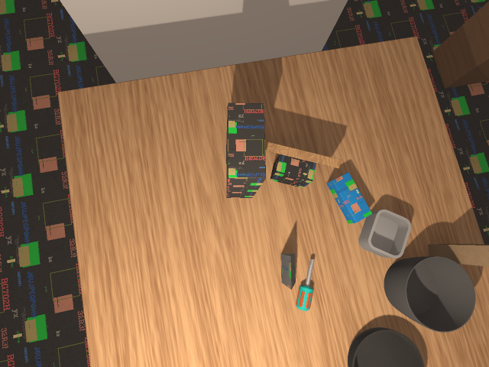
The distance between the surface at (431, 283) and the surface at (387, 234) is 11.7 cm.
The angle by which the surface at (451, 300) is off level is 84 degrees.
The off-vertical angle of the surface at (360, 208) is 90 degrees.
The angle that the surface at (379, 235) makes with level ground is 0 degrees.
